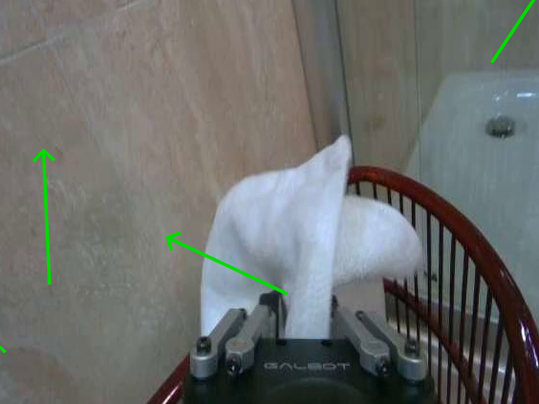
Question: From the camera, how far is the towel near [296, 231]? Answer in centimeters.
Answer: 18.7 cm

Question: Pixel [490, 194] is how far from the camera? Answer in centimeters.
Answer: 34.9 cm

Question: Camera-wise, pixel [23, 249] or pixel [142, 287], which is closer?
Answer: pixel [23, 249]

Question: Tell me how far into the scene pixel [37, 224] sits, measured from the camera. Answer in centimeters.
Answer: 21.2 cm

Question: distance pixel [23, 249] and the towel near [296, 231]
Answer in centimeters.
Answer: 18.0 cm

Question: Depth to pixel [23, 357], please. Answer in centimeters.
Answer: 21.2 cm

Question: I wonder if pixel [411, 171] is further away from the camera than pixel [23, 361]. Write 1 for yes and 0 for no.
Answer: 1

